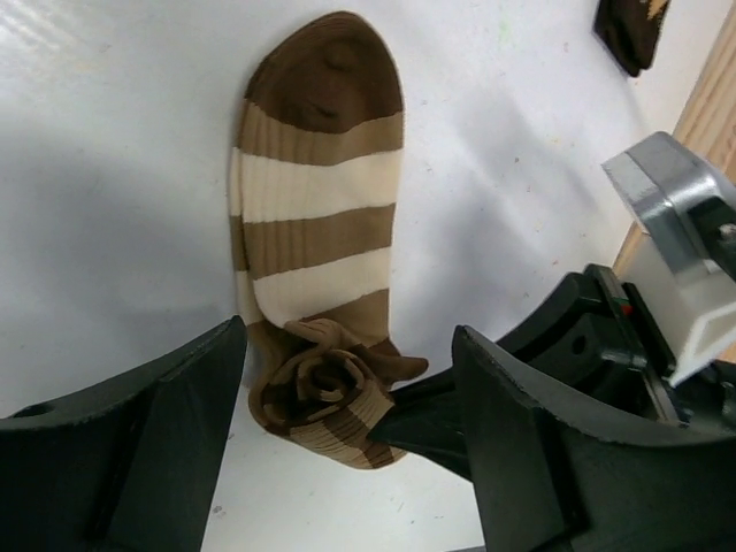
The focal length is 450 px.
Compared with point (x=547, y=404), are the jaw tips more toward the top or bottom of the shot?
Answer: top
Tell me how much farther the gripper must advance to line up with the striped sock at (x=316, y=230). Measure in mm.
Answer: 59 mm
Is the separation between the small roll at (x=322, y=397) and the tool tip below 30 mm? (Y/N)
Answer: N
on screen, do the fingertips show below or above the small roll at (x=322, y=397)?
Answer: above
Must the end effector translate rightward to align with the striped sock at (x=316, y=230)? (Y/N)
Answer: N
